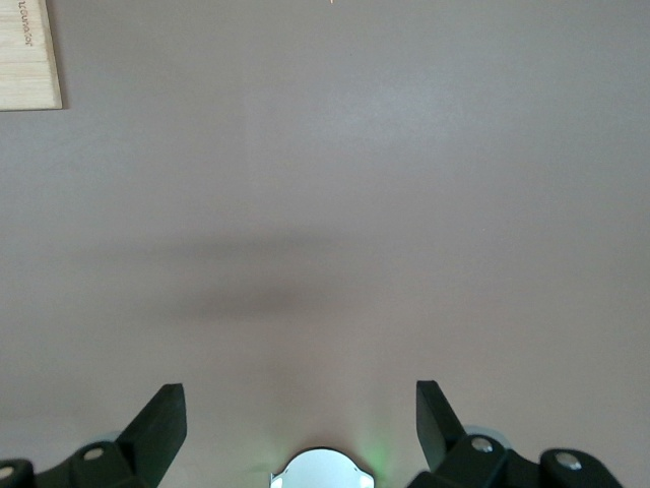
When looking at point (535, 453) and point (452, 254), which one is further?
point (535, 453)

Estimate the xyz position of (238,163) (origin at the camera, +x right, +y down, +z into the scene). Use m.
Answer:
(-0.138, -0.127, 0.608)

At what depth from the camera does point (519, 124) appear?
58.8 centimetres

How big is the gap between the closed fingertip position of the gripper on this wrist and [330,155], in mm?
482

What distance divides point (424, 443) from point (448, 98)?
0.551 meters

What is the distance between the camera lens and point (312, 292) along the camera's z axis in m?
0.650

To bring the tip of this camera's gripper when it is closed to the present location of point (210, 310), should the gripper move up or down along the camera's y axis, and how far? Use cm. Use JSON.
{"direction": "down", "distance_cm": 4.9}

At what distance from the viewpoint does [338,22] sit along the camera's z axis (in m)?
0.563

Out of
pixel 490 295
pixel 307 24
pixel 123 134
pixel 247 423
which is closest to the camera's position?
pixel 307 24

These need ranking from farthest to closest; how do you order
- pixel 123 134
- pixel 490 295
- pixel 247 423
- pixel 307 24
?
pixel 247 423 > pixel 490 295 > pixel 123 134 > pixel 307 24

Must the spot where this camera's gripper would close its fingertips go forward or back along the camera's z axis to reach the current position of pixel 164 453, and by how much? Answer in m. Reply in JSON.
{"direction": "back", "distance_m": 0.033}

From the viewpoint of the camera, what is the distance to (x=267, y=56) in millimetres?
574

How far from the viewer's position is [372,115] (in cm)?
59.0

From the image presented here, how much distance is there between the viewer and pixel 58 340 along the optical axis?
2.214ft

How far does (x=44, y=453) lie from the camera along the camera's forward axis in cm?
72.4

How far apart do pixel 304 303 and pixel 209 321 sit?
164 mm

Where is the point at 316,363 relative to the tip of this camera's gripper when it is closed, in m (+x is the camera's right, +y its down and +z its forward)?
(-0.008, 0.143, 0.513)

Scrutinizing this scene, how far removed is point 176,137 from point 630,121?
68.7 centimetres

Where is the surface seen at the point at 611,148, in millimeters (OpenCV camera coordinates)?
(434, -147, 594)

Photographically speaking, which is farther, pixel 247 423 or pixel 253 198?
pixel 247 423

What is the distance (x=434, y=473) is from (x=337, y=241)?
0.544m

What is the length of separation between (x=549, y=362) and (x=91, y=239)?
0.795 m

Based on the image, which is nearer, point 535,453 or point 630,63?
point 630,63

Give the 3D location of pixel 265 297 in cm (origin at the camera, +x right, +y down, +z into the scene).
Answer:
(-10.3, 8.6, 65.3)

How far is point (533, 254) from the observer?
630 mm

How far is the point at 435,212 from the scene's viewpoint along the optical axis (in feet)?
2.031

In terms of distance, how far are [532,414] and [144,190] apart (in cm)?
76.2
